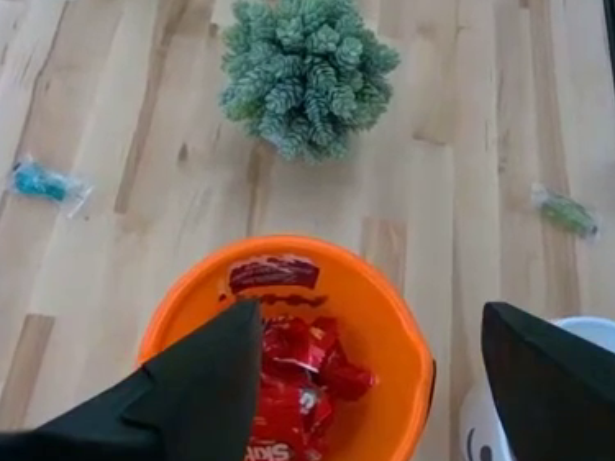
- sideways move needed to align with the orange bucket at (309, 278)?
- Should be 23 millimeters to the left.
- How far does the arm still need to advance before the fingertips are even with the orange bucket at (309, 278)?
- Close to 234 millimeters.
